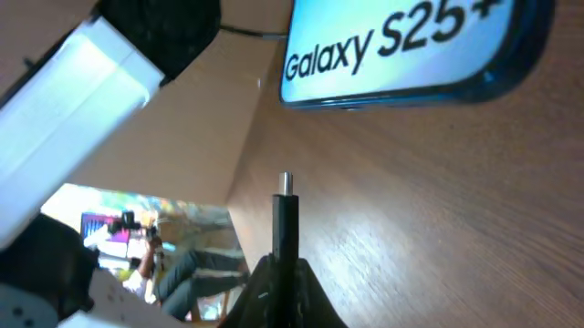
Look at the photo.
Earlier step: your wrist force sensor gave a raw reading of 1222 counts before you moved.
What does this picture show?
It shows a tilted close view of a wooden surface with a light-coloured panel reading "Galaxy S25+" on it, a dark pointed tool tip in front, and a blurry room with a person behind.
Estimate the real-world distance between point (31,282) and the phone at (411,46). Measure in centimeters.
29.4
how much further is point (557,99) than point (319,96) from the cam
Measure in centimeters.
15.0
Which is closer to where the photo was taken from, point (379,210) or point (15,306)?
point (15,306)
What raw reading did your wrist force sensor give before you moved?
1222 counts
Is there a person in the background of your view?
Yes, there is.
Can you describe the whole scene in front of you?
A brown wooden surface fills much of the view, with a dark-edged, pale blue and white panel labelled "Galaxy S25+" near the top. A dark rod with a silver tip points up from the bottom, and a white object with black parts is on the left. In the blurry background, someone is seated near what looks like a lit screen.
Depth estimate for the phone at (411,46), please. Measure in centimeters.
5.4
